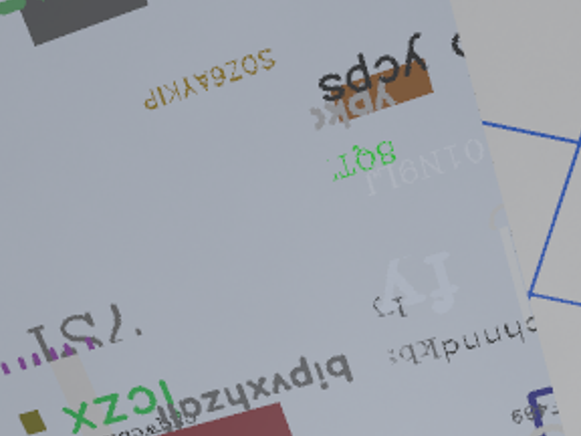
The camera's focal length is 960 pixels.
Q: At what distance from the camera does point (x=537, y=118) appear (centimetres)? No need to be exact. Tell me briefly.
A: The estimated depth of point (x=537, y=118) from the camera is 17 centimetres.
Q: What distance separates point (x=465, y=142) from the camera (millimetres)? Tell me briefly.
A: Point (x=465, y=142) appears at a camera distance of 168 millimetres.
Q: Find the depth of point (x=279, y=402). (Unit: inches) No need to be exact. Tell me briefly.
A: From the viewpoint of this photo, point (x=279, y=402) is 7 inches away.
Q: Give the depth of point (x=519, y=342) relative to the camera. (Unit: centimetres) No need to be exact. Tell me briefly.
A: The distance between the lens and point (x=519, y=342) is 18 centimetres.
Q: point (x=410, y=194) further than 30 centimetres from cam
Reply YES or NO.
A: NO
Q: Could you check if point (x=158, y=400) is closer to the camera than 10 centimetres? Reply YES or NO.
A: NO
